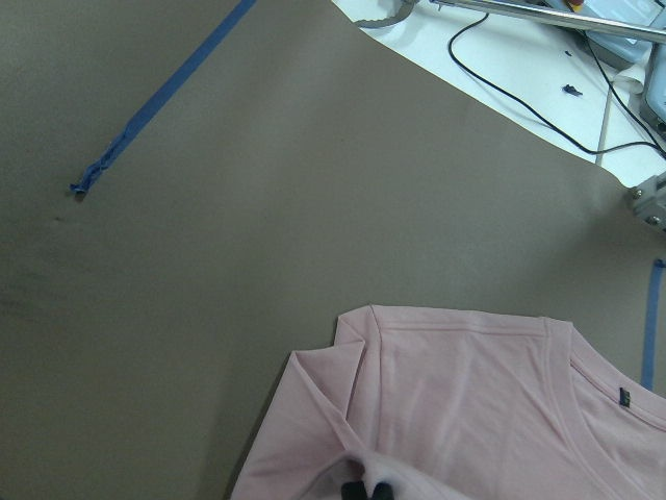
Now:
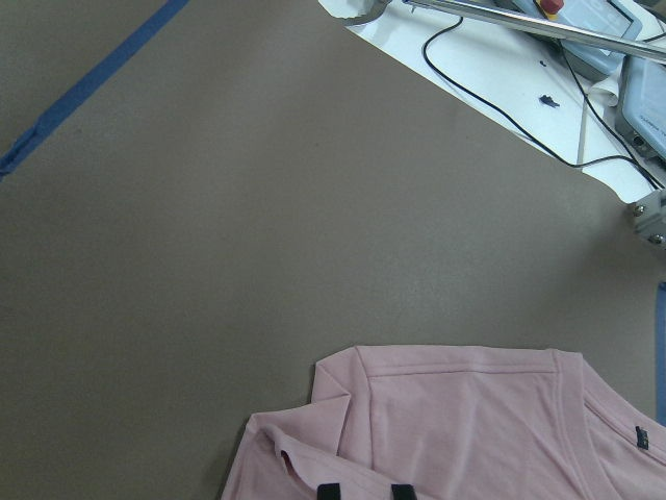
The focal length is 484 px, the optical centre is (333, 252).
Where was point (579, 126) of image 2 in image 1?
[602, 114]
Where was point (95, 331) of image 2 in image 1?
[171, 287]
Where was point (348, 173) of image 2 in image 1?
[369, 164]
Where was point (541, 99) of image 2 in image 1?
[564, 88]
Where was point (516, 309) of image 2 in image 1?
[513, 280]
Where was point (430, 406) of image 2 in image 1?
[431, 355]
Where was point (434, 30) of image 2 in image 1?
[460, 26]
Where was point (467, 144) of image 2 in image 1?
[477, 137]
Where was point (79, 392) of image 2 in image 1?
[161, 331]
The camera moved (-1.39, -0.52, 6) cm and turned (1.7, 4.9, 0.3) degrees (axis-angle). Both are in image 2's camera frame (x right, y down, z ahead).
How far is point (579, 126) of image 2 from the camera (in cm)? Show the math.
Match in image 1: (602, 114)
Lens distortion: small
With the camera's turn undone = (602, 114) rotated by (-1.7, -4.9, -0.3) degrees = (548, 134)
Shift in x = 548 - 579 = -31 px
Pixels from centre = 548 - 333 = 215 px
Depth = (focal length * move right - pixels from centre * move ahead) / shift = (484 * (-1.39) - 215 * 6) / (-31) = (-672.76 - 1290) / (-31) = -1962.76 / (-31) = 63.3 cm
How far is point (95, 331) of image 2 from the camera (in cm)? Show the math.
Match in image 1: (171, 287)
Lens distortion: small
With the camera's turn undone = (171, 287) rotated by (-1.7, -4.9, -0.3) degrees = (123, 304)
Shift in x = 123 - 95 = 28 px
Pixels from centre = 123 - 333 = -210 px
Depth = (focal length * move right - pixels from centre * move ahead) / shift = (484 * (-1.39) - (-210) * 6) / 28 = (-672.76 - (-1260)) / 28 = 587.24 / 28 = 21.0 cm
